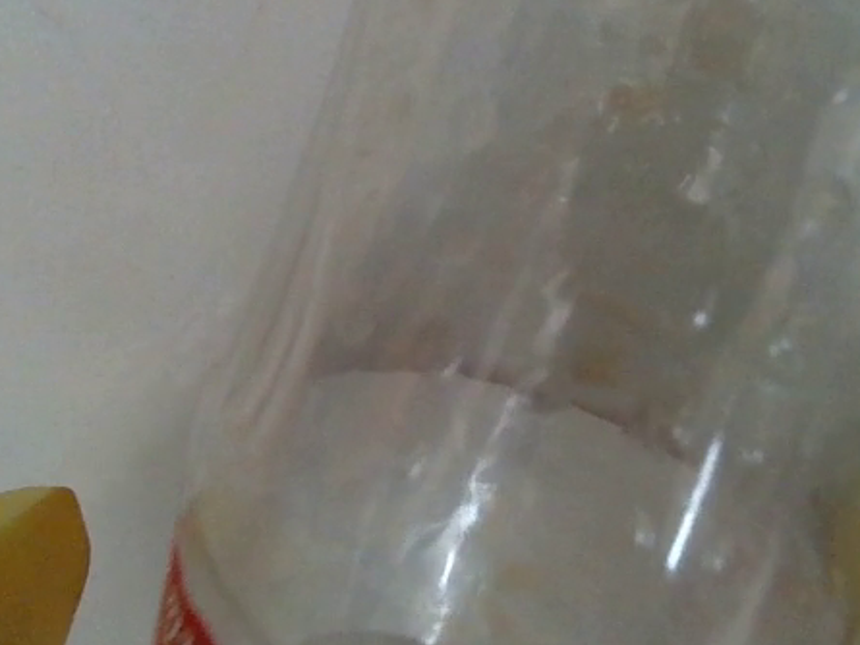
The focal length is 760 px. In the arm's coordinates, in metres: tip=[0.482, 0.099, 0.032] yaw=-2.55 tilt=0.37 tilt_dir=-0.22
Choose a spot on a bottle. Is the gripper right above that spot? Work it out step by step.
Bottle: pixel (673, 215)
Where the gripper would land: (483, 482)
Error right in the image ≈ 0.023 m
Error up in the image ≈ 0.039 m
Image right, in the arm's axes = (cos(yaw), sin(yaw)) = (cos(-2.55), sin(-2.55)) = (-0.830, -0.558)
Image up, in the arm's axes = (-sin(yaw), cos(yaw)) = (0.558, -0.830)
Move = error right × image right + error up × image up = 0.023 × (-0.830, -0.558) + 0.039 × (0.558, -0.830) = (0.003, -0.045) m
Target = tip + move = (0.482, 0.099) + (0.003, -0.045) = (0.485, 0.054) m
Length of the move = √(0.003² + (-0.045)²) = 0.045 m
Lined up (within 0.02 m)? 0.045 ≥ 0.02, so no
